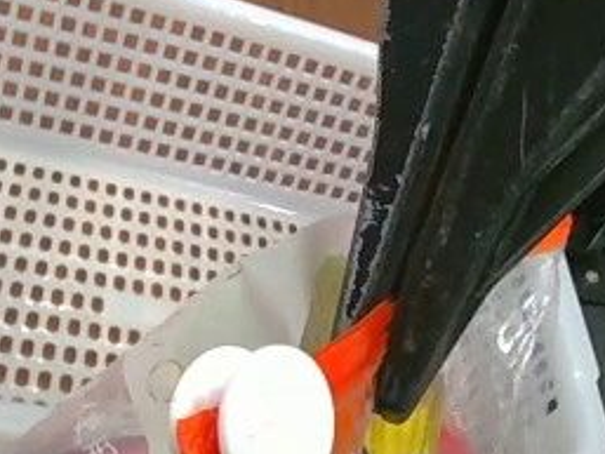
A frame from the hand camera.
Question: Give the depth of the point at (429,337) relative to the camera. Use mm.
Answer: 128 millimetres, roughly.

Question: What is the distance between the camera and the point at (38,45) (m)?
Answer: 0.483 metres, roughly.

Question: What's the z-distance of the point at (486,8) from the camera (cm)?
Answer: It's roughly 11.5 centimetres from the lens.

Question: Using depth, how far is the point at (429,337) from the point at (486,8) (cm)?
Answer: roughly 4.5 centimetres

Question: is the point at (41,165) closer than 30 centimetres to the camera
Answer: no

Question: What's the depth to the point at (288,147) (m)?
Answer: 0.529 metres or so.

